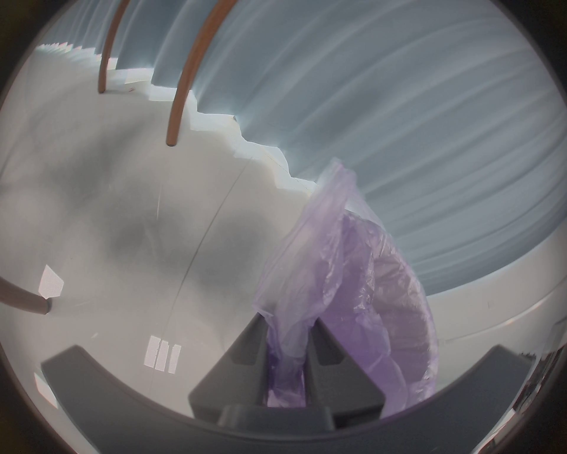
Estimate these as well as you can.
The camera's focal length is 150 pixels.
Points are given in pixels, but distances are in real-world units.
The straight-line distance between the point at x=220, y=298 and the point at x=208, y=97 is 520mm.
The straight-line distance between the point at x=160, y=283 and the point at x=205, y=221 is 153mm.
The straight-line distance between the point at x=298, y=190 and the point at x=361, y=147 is 282mm.
